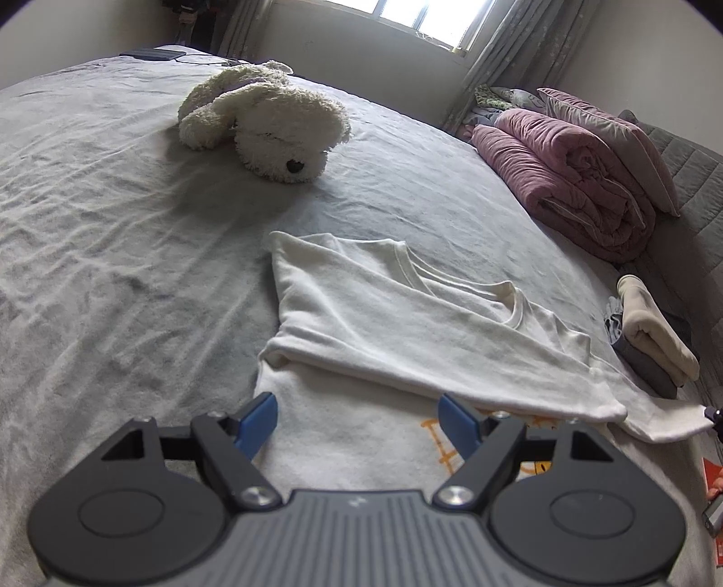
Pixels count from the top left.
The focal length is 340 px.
Compare the depth of the grey bed sheet at (113, 271) and the white T-shirt at (398, 325). Which is farther?
The white T-shirt.
What's the camera depth reading for the rolled pink quilt at (570, 176) (millimetres)?
Around 723 mm.
Is point (157, 329) in front of point (502, 312), as seen from the camera?
Yep.
What depth does the camera see the white plush dog at (267, 122) at (millimetres)?
Around 313 mm.
Report the depth value at point (464, 485). Use millimetres.
Around 63 mm.
